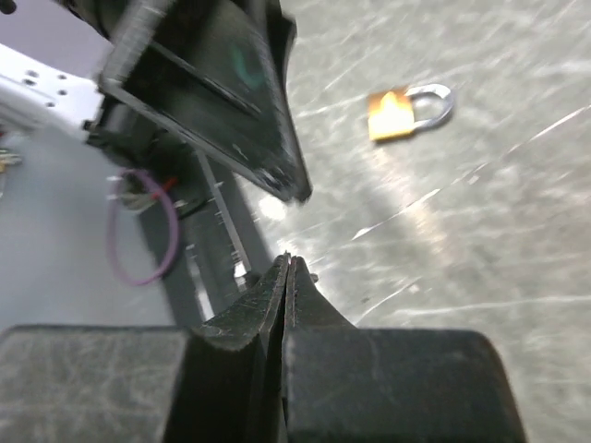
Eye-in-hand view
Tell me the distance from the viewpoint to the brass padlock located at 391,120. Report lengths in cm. 44.8
